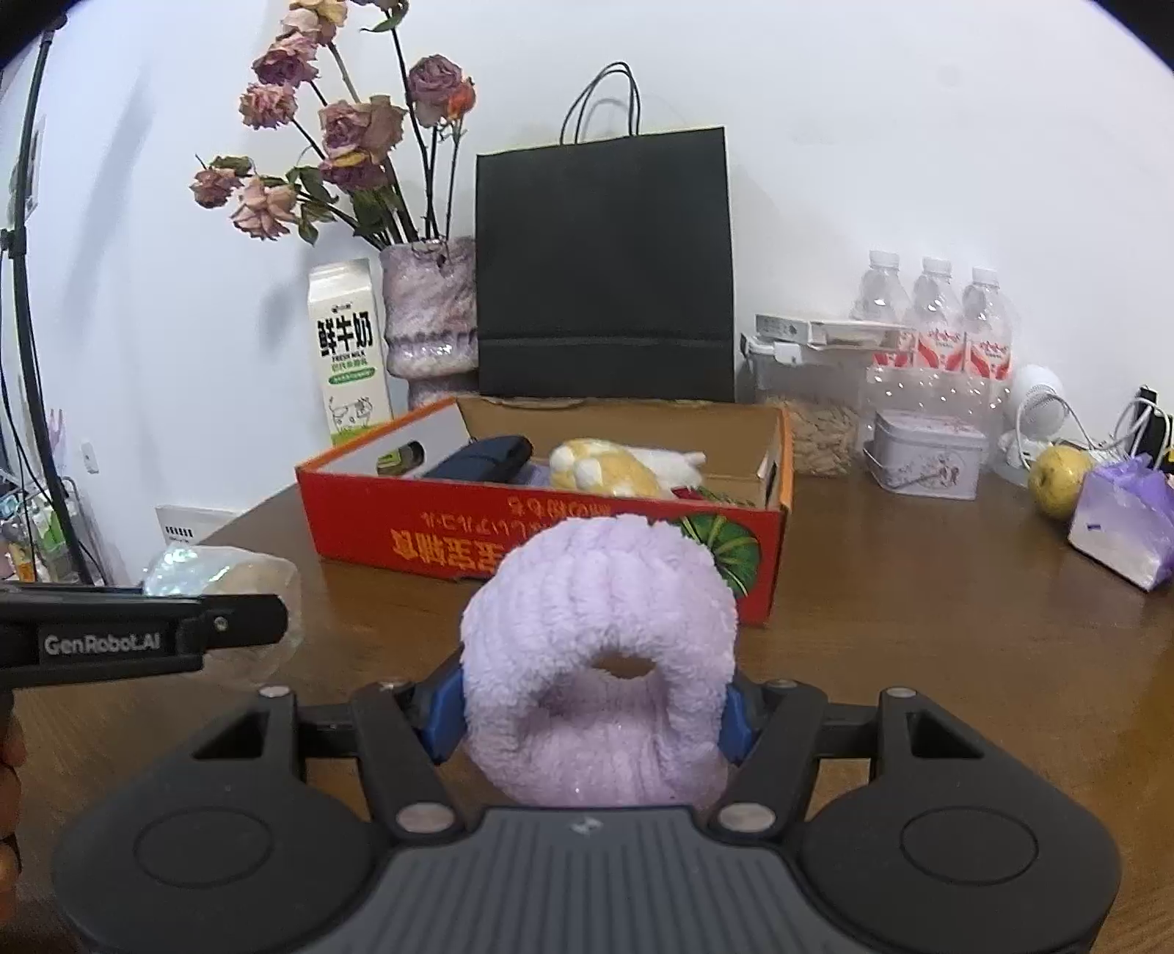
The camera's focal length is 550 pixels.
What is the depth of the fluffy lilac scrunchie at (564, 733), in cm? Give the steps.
True size: about 5.6 cm
Edge pixels: (462, 661), (733, 661)
Size in pixels = 733 - 462 = 271 px
Distance = focal length * true size / size in pixels = 550 * 5.6 / 271 = 11.4 cm
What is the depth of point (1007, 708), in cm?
19.9
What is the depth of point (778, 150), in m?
0.452
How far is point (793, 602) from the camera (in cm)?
30.2
